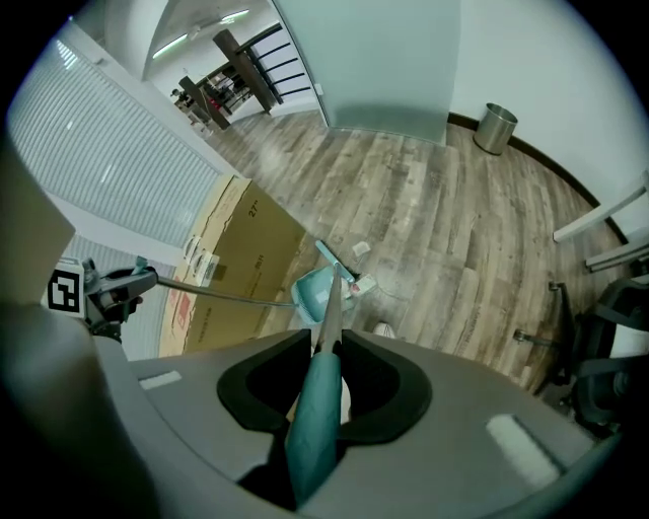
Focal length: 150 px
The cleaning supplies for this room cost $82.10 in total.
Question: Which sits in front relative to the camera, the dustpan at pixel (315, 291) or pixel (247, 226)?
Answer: Pixel (247, 226)

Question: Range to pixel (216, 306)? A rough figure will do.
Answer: 480 mm

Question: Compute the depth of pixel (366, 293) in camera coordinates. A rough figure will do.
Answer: 677 mm

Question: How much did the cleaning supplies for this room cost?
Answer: The cleaning supplies cost $82.10 in total.

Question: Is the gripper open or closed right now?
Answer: It looks closed around a long teal handle.

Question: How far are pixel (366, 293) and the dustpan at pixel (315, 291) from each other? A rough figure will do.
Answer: 243 mm

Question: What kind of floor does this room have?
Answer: The floor is covered in greyish-brown wood-look planks.

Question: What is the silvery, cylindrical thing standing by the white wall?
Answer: A metal trash can

